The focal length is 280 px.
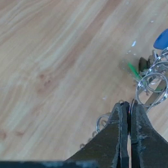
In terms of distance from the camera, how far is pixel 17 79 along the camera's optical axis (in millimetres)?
376

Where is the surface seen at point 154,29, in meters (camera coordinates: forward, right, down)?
(0.358, 0.093, -0.072)

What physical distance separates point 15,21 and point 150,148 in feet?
1.064

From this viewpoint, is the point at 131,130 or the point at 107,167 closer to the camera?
the point at 107,167

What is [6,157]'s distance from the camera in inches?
14.91

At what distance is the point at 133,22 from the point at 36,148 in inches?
8.09

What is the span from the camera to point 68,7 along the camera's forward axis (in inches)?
14.54

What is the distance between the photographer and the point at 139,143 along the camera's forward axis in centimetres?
9.1

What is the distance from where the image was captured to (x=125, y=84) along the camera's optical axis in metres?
0.363

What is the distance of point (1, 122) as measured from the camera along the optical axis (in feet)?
1.243

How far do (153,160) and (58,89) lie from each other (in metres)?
0.299

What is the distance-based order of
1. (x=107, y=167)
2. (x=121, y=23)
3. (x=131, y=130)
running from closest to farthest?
1. (x=107, y=167)
2. (x=131, y=130)
3. (x=121, y=23)

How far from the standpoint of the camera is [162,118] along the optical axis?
0.358 metres

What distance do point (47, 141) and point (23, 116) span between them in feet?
0.142

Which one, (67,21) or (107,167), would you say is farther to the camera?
(67,21)

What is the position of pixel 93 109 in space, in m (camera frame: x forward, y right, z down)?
(0.367, 0.014, 0.033)

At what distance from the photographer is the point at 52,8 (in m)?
0.371

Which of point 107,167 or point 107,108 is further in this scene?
point 107,108

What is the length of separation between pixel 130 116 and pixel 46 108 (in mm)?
259

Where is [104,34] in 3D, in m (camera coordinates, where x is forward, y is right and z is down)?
(0.365, 0.028, -0.065)

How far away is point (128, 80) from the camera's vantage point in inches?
14.26

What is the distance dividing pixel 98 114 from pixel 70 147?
5.6cm

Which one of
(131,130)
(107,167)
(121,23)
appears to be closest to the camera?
(107,167)
